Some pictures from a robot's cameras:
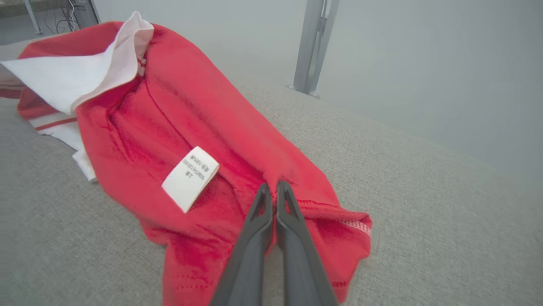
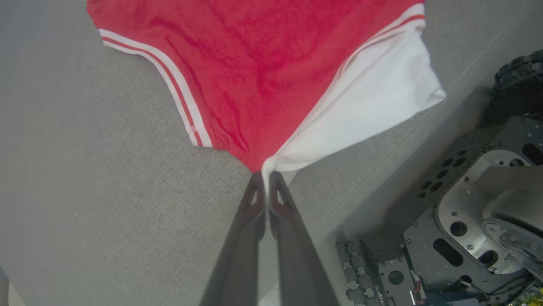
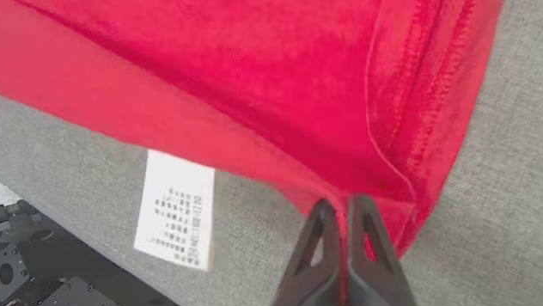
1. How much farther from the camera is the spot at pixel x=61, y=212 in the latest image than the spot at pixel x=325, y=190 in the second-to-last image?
3.3 cm.
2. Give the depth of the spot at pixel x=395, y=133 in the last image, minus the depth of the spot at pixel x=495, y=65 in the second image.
-3.4 cm.
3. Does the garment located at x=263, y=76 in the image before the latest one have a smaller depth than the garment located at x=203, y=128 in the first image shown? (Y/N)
N.
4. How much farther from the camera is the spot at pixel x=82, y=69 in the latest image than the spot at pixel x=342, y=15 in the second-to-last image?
2.6 cm.
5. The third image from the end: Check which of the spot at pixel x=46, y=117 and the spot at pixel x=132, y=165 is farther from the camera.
The spot at pixel x=46, y=117.
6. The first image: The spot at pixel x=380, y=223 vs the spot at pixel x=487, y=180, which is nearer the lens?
The spot at pixel x=380, y=223.
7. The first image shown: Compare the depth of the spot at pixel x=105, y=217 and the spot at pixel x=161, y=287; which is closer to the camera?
The spot at pixel x=161, y=287.
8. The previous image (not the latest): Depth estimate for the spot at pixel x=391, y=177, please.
18.4 cm.
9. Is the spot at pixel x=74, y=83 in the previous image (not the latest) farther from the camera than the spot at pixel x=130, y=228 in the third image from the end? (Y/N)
Y.
